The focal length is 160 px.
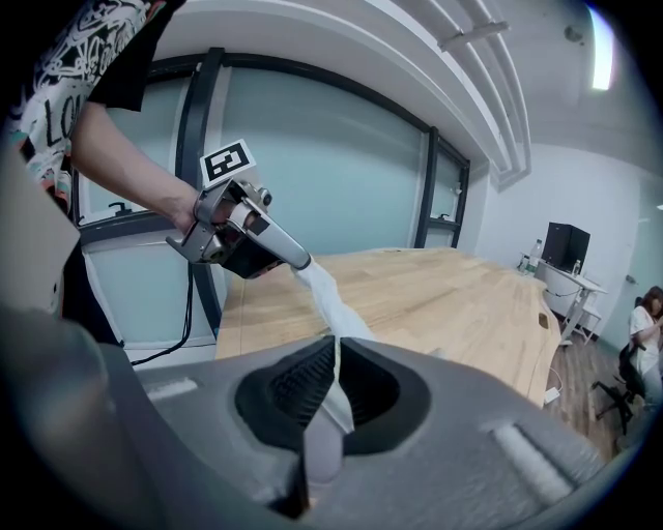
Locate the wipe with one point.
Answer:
(329, 301)

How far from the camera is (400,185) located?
1.184m

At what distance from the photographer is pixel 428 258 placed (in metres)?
0.721

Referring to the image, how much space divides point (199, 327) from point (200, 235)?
43.78 inches

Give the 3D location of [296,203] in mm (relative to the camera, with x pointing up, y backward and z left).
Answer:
(331, -879, 224)

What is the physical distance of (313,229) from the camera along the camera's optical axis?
0.979 meters

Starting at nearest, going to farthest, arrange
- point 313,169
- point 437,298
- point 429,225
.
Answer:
point 437,298, point 313,169, point 429,225

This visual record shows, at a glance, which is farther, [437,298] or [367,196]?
[367,196]

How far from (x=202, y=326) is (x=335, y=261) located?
40.39 inches

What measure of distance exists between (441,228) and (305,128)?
1753mm

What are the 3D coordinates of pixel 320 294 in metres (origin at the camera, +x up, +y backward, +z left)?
(-0.044, -0.194, 0.018)

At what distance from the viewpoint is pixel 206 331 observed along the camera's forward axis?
84.4 centimetres

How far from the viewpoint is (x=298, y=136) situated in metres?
0.746

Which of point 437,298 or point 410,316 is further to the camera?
point 437,298

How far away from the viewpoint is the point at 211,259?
172 millimetres

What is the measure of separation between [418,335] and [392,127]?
1404mm

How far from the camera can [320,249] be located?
1050 mm

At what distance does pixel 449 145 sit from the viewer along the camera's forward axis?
1.202 meters
